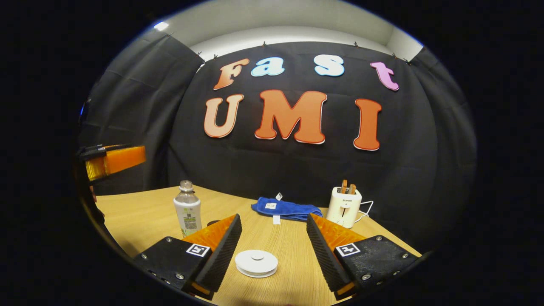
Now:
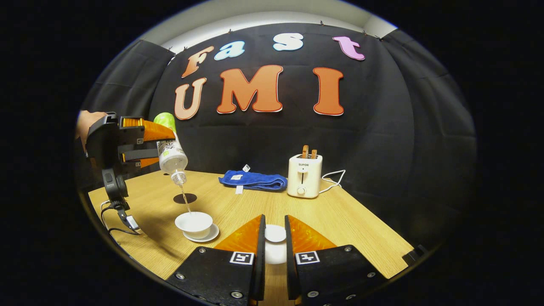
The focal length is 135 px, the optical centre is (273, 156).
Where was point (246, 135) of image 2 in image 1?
[284, 163]
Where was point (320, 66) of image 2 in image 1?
[362, 97]
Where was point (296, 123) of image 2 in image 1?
[336, 156]
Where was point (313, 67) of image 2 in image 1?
[355, 98]
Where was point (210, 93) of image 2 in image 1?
[246, 113]
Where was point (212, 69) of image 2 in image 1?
[249, 86]
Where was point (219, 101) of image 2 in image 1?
[258, 124]
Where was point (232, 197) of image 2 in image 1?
[272, 227]
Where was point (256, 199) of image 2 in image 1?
[296, 230]
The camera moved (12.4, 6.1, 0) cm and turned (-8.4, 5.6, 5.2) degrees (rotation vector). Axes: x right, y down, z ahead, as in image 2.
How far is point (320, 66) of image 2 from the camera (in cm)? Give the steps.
Same point in image 1: (362, 97)
Lens distortion: too large to triangulate
Estimated depth ~ 50.6 cm
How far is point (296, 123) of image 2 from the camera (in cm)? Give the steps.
Same point in image 1: (336, 156)
Lens distortion: too large to triangulate
Estimated depth ~ 60.4 cm
